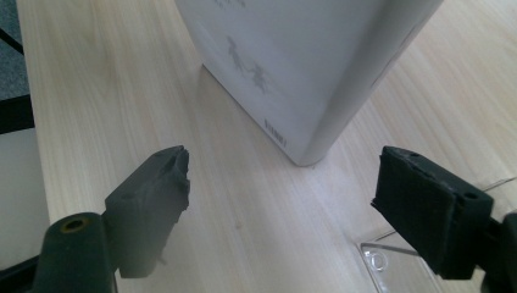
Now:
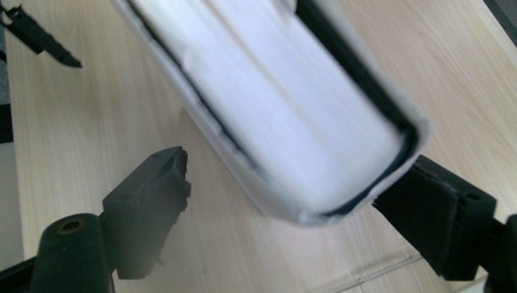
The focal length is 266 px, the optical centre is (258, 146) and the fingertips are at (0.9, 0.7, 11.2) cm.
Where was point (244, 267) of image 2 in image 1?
[280, 220]
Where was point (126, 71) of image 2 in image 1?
[139, 32]
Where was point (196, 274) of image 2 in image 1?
[229, 230]
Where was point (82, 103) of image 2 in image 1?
[98, 69]
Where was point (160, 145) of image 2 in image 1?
[181, 105]
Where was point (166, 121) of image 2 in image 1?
[185, 81]
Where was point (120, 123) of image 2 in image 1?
[138, 86]
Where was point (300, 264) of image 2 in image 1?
[340, 213]
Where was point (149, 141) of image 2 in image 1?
[169, 100]
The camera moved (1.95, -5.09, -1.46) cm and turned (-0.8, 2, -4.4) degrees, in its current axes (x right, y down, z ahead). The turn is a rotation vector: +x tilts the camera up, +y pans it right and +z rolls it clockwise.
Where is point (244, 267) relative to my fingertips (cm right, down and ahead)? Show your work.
Match in image 1: (280, 220)
Lens distortion: small
Without the rotation = (280, 220) rotated by (0.8, -2, 4.4) degrees = (265, 217)
Disparity in y = 217 − 267 = -50 px
Pixels from centre = 217 − 146 = 71 px
Depth = (focal length × move down − pixels from centre × move ahead) / disparity = (266 × (-5.09) − 71 × (-1.46)) / (-50) = (-1353.94 − (-103.66)) / (-50) = -1250.28 / (-50) = 25.0 cm
Right of the camera = (x − centre x) × depth / focal length = (244 − 258) × 25.0 / 266 = -1.3 cm
Down from the camera = (y − centre y) × depth / focal length = (267 − 146) × 25.0 / 266 = 11.4 cm
Offset = (right, down, depth) − fingertips = (-1.3, 11.4, 25.0) − (0.9, 0.7, 11.2) = (-2.2, 10.7, 13.8) cm
Would closing now pinch that exact spot? no
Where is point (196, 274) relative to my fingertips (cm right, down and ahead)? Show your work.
Match in image 1: (229, 230)
Lens distortion: small
Without the rotation = (229, 230) rotated by (0.8, -2, 4.4) degrees = (213, 224)
Disparity in y = 224 − 274 = -50 px
Pixels from centre = 224 − 146 = 78 px
Depth = (focal length × move down − pixels from centre × move ahead) / disparity = (266 × (-5.09) − 78 × (-1.46)) / (-50) = (-1353.94 − (-113.88)) / (-50) = -1240.06 / (-50) = 24.8 cm
Right of the camera = (x − centre x) × depth / focal length = (196 − 258) × 24.8 / 266 = -5.8 cm
Down from the camera = (y − centre y) × depth / focal length = (274 − 146) × 24.8 / 266 = 11.9 cm
Offset = (right, down, depth) − fingertips = (-5.8, 11.9, 24.8) − (0.9, 0.7, 11.2) = (-6.7, 11.2, 13.6) cm
Would closing now pinch that exact spot? no
